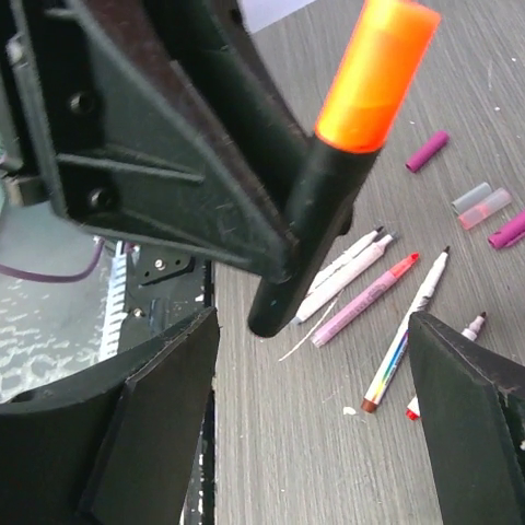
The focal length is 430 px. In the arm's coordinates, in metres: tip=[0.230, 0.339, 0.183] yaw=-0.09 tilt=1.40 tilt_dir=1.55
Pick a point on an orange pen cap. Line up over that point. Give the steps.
Orange pen cap: pixel (393, 33)
Where the gripper would land: (311, 318)
Error right in the image ≈ 0.049 m
Error up in the image ≈ 0.027 m
Image right, in the arm's axes = (cos(yaw), sin(yaw)) = (cos(-0.09), sin(-0.09)) = (0.996, -0.090)
Image up, in the arm's axes = (-sin(yaw), cos(yaw)) = (0.090, 0.996)
Move = error right × image right + error up × image up = 0.049 × (0.996, -0.090) + 0.027 × (0.090, 0.996) = (0.051, 0.022) m
Target = tip + move = (0.230, 0.339) + (0.051, 0.022) = (0.281, 0.361) m
Length of the move = √(0.051² + 0.022²) = 0.056 m
Lined up to begin with (within 0.02 m)? 0.056 ≥ 0.02, so no
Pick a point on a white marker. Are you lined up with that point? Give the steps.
White marker: pixel (373, 252)
Where the gripper would land: (311, 318)
Error right in the image ≈ -0.015 m (as if seen from straight overhead; perspective puts the point's pixel right of the landing spot)
Error up in the image ≈ 0.122 m
Image right, in the arm's axes = (cos(yaw), sin(yaw)) = (cos(-0.09), sin(-0.09)) = (0.996, -0.090)
Image up, in the arm's axes = (-sin(yaw), cos(yaw)) = (0.090, 0.996)
Move = error right × image right + error up × image up = -0.015 × (0.996, -0.090) + 0.122 × (0.090, 0.996) = (-0.004, 0.123) m
Target = tip + move = (0.230, 0.339) + (-0.004, 0.123) = (0.226, 0.462) m
Length of the move = √((-0.004)² + 0.123²) = 0.123 m
Lined up (within 0.02 m)? 0.123 ≥ 0.02, so no
